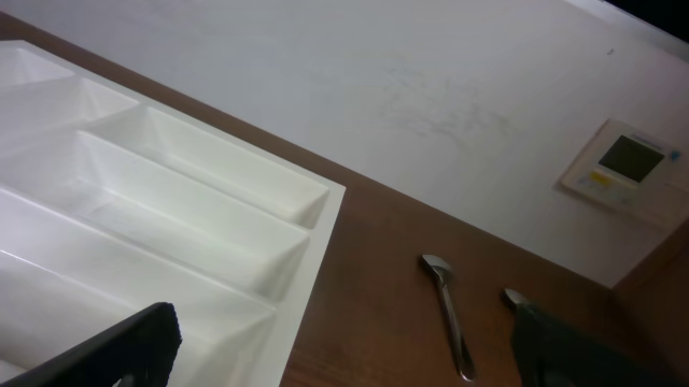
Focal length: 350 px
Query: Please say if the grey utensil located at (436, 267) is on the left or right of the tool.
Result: Right, I think.
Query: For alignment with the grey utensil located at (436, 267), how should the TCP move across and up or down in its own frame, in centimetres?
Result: It's 12.1cm to the right and 20.4cm down in the gripper's frame.
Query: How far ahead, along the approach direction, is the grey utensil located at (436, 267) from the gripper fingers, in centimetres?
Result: About 30.0cm, forward only.
